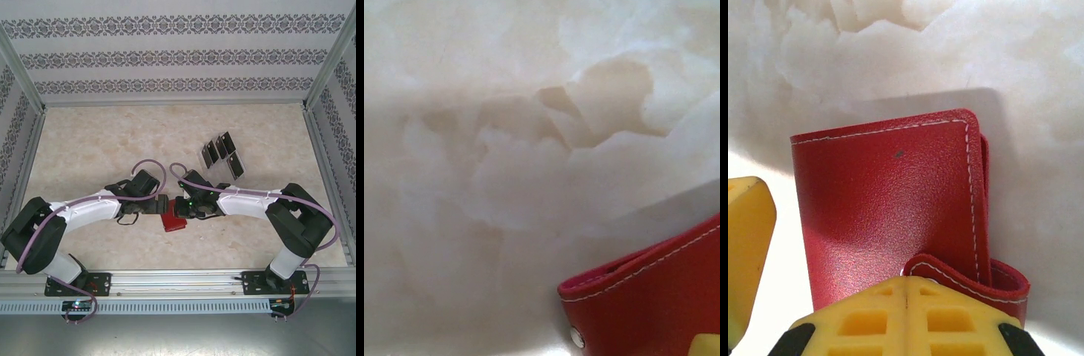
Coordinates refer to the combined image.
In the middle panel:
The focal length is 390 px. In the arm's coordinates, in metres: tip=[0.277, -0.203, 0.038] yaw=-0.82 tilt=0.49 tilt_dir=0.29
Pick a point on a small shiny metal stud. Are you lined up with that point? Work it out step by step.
Small shiny metal stud: at (577, 337)
Where the gripper would land: (475, 318)
Error right in the picture ≈ 0.029 m
Error up in the picture ≈ -0.005 m
Picture right, in the arm's axes = (cos(yaw), sin(yaw)) = (cos(-0.82), sin(-0.82)) = (0.682, -0.731)
Picture up, in the arm's axes = (-sin(yaw), cos(yaw)) = (0.731, 0.682)
Move = error right * picture right + error up * picture up = 0.029 * (0.682, -0.731) + (-0.005) * (0.731, 0.682) = (0.016, -0.025) m
Target = tip + move = (0.277, -0.203) + (0.016, -0.025) = (0.293, -0.228) m
Length of the move = sqrt(0.016^2 + (-0.025)^2) = 0.030 m
Lined up (within 0.02 m)? 0.030 >= 0.02, so no
